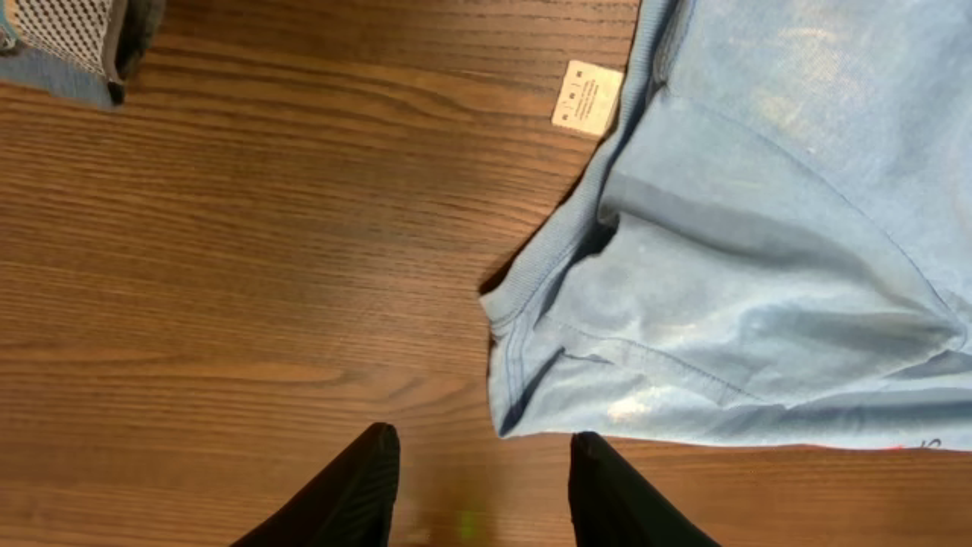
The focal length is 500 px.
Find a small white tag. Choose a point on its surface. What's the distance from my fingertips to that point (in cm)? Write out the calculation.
Where the fingertips would meet: pixel (483, 449), depth ~ 9.5 cm
Small white tag: pixel (593, 82), depth ~ 19.9 cm
Ahead = object depth - fingertip depth = 19.9 - 9.5 = 10.4 cm
Right of the fingertips ~ 4.3 cm
Down from the fingertips ~ -11.1 cm
Straight-line distance = sqrt(ahead**2 + right**2 + down**2) = sqrt(10.4**2 + 4.3**2 + (-11.1)**2) = 15.8 cm
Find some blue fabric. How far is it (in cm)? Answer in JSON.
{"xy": [751, 321], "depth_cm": 26.3}
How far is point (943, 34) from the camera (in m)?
0.192
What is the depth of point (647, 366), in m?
0.279
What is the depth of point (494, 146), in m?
0.212
